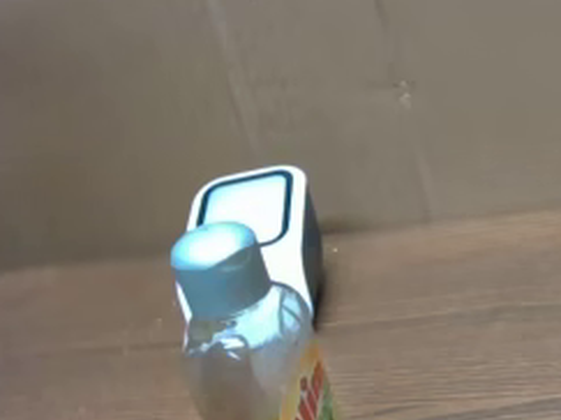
* **point (17, 61) camera range:** 73.9 cm.
* **camera distance point (432, 298) minus point (358, 407):** 9.2 cm.
* **point (550, 321) camera distance:** 44.6 cm.
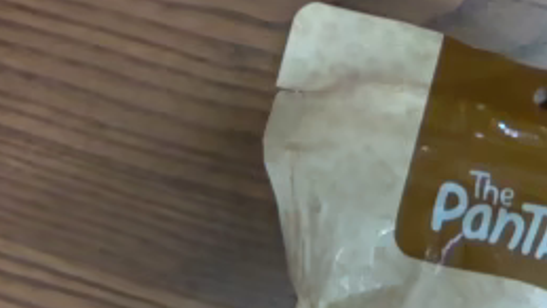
* **point (148, 287) camera range:** 24.5 cm.
* **point (324, 264) camera distance:** 18.8 cm.
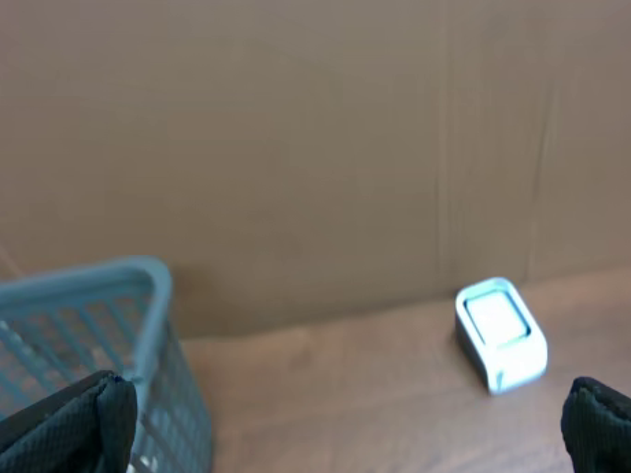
* **point (280, 143) camera range:** 56.1 cm.
* **point (394, 40) camera distance:** 48.6 cm.
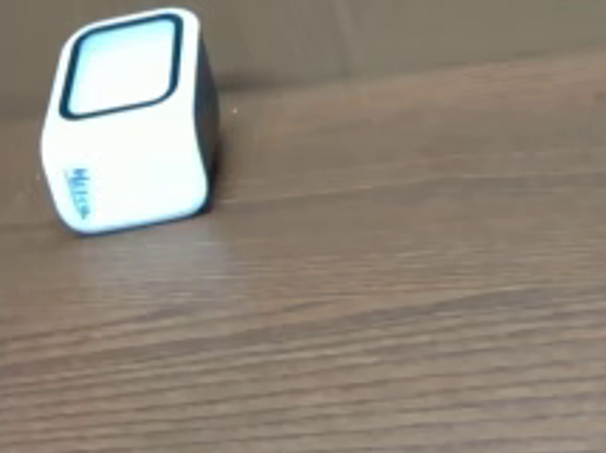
* **point (40, 35) camera range:** 69.6 cm.
* **point (308, 212) camera distance:** 50.6 cm.
